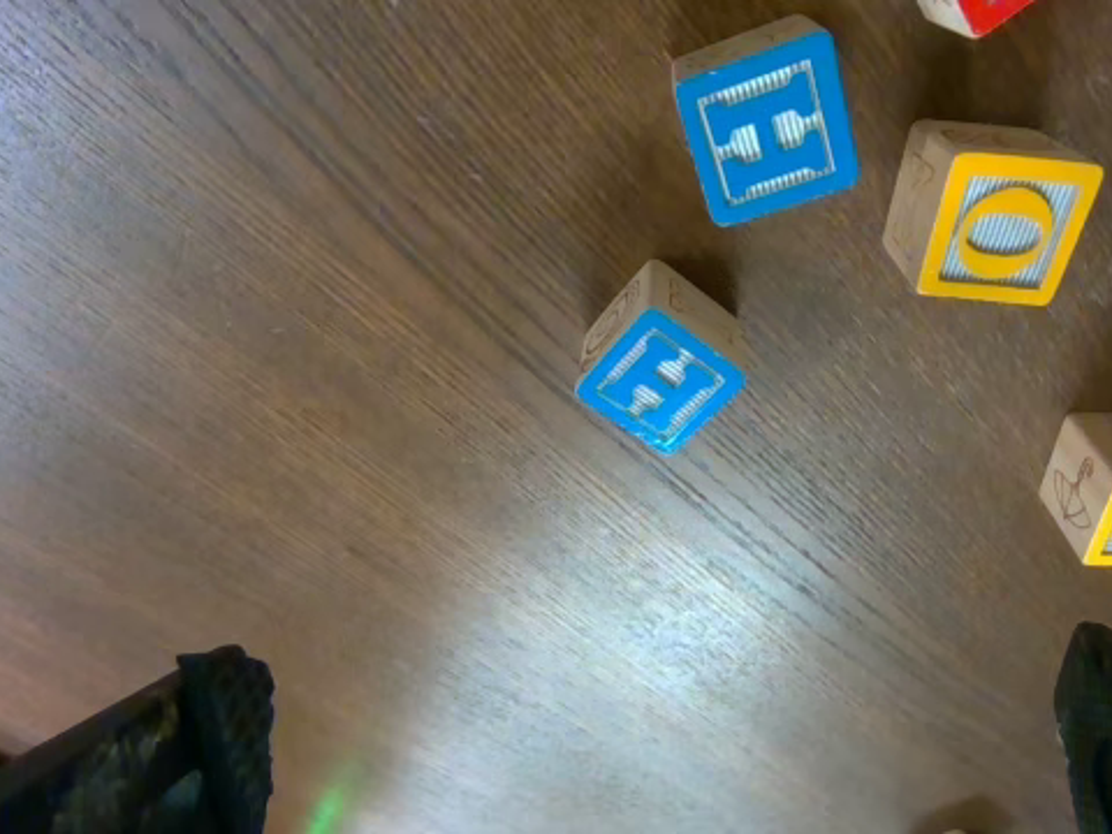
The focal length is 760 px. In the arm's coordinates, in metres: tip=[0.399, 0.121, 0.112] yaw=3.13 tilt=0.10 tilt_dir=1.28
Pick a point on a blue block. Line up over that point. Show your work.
Blue block: at (663, 381)
Where the gripper would land: (650, 358)
Offset right in the image ~ 0.003 m
Offset up in the image ~ -0.006 m
Image right, in the arm's axes = (cos(yaw), sin(yaw)) = (cos(3.13), sin(3.13)) = (-1.000, 0.012)
Image up, in the arm's axes = (-sin(yaw), cos(yaw)) = (-0.012, -1.000)
Move = offset right * image right + offset up * image up = 0.003 * (-1.000, 0.012) + (-0.006) * (-0.012, -1.000) = (-0.003, 0.006) m
Target = tip + move = (0.399, 0.121) + (-0.003, 0.006) = (0.396, 0.127) m
Length of the move = sqrt((-0.003)**2 + 0.006**2) = 0.007 m
Lined up already (within 0.02 m)? 0.007 < 0.02, so yes
